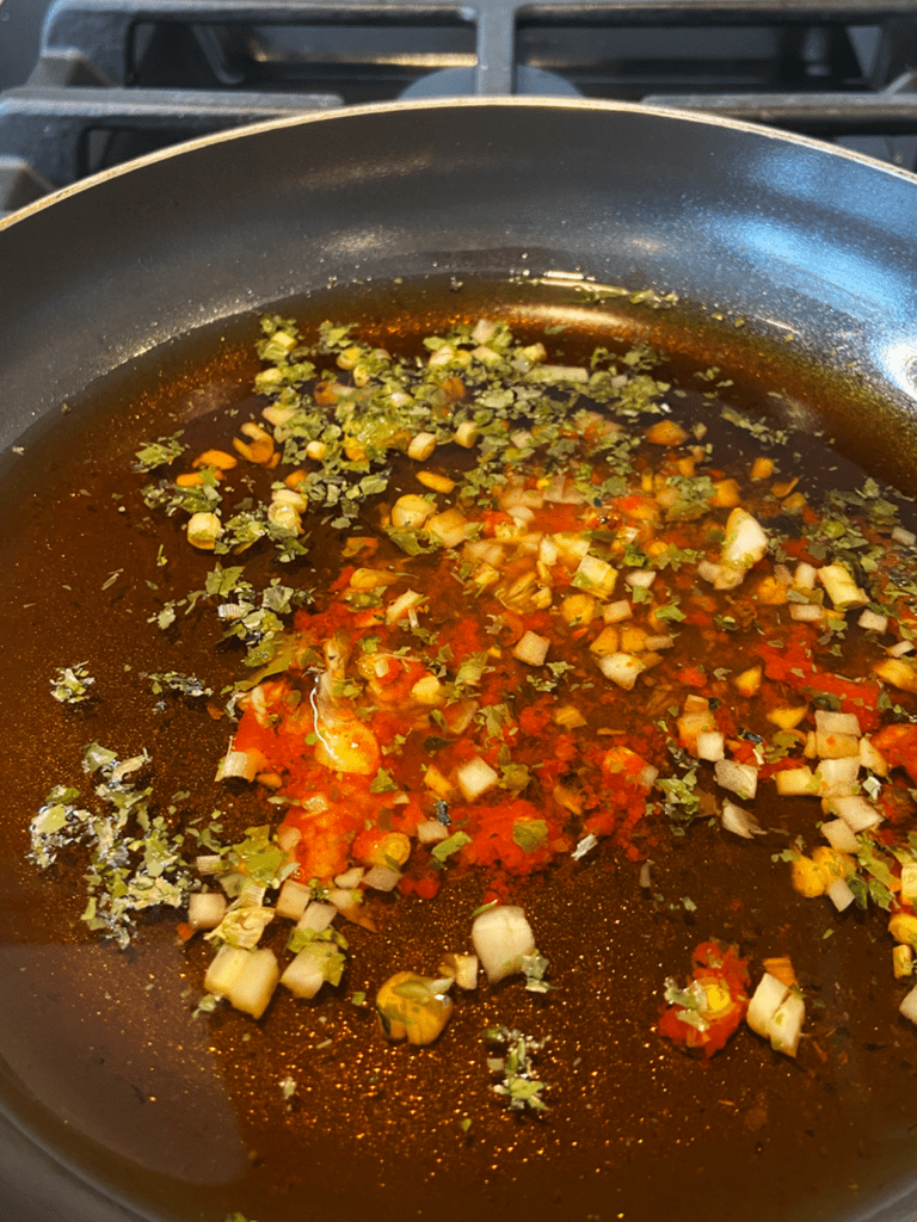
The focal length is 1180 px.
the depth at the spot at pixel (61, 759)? 22.5 centimeters.
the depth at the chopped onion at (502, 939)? 20.6 centimeters.
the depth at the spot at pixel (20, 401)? 27.1 centimeters.
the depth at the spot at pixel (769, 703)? 23.3 centimeters.
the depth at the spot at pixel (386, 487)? 26.5 centimeters.
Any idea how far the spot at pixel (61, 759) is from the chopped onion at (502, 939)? 9.0 centimeters.
